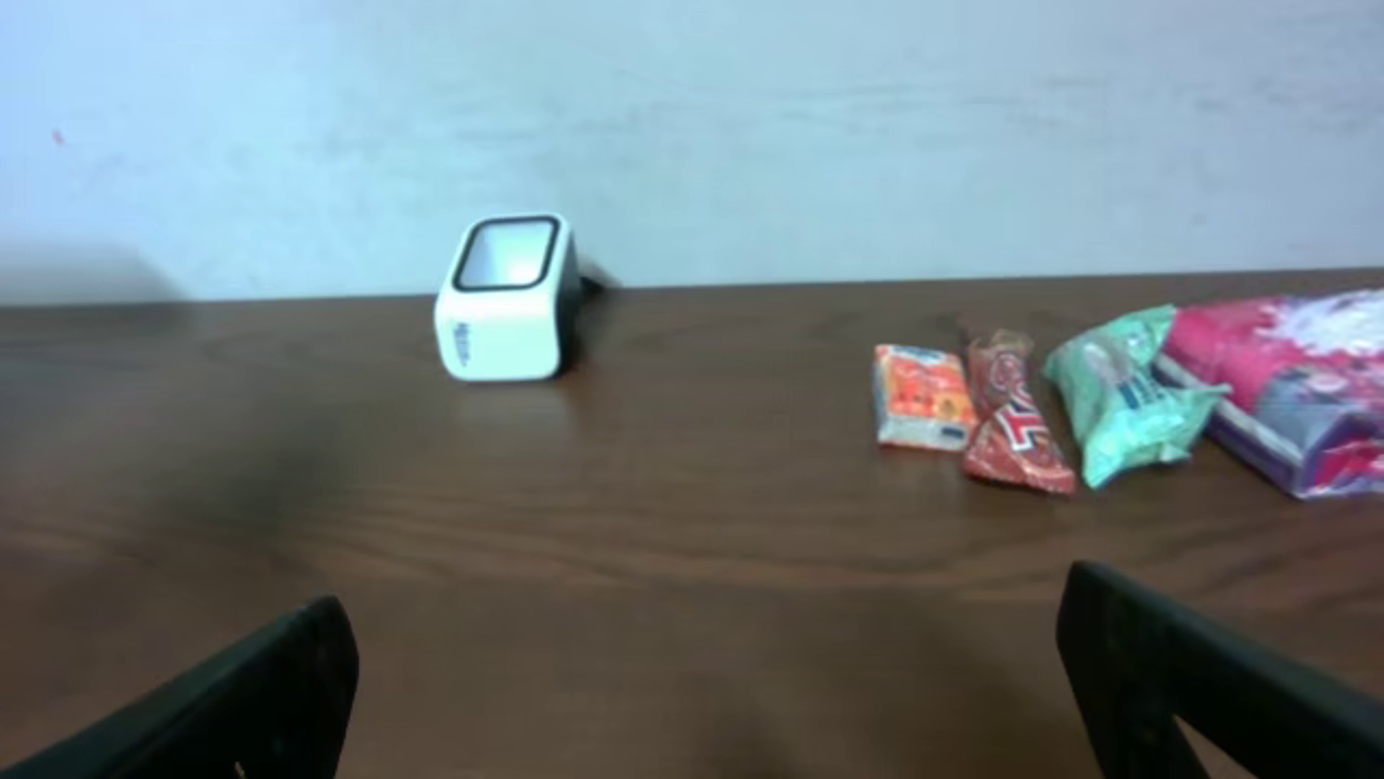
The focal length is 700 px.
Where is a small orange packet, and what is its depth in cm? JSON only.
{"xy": [924, 399], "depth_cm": 39.4}
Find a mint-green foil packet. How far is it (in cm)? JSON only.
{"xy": [1127, 394], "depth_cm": 36.3}
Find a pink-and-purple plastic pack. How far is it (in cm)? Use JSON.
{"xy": [1298, 390], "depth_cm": 32.7}
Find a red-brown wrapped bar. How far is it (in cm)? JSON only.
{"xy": [1010, 414], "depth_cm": 37.2}
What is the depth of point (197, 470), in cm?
44.4
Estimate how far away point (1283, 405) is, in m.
0.330
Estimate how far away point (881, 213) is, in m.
0.556
